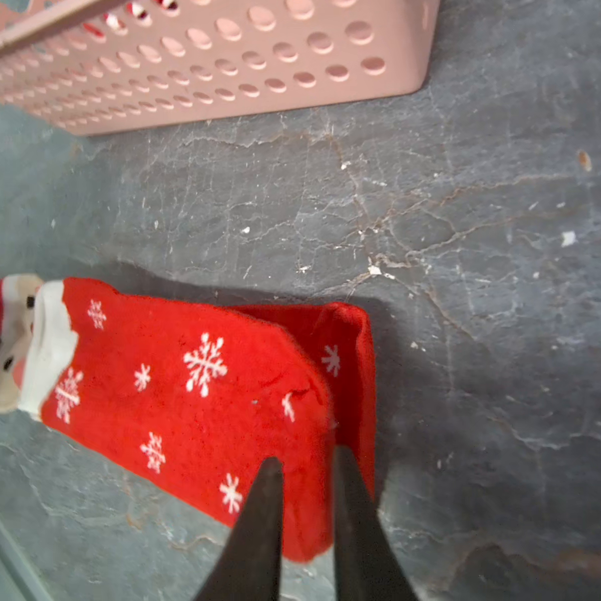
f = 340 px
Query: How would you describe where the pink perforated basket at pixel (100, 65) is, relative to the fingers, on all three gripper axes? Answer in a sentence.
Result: The TCP reaches the pink perforated basket after a tool-frame translation of 9.7cm to the left, 10.6cm up and 12.5cm forward.
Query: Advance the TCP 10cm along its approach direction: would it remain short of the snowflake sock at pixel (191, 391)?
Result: no
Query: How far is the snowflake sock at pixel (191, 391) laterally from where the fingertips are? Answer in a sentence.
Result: Measured left/right from the fingertips, the snowflake sock at pixel (191, 391) sits 5.1cm to the left.
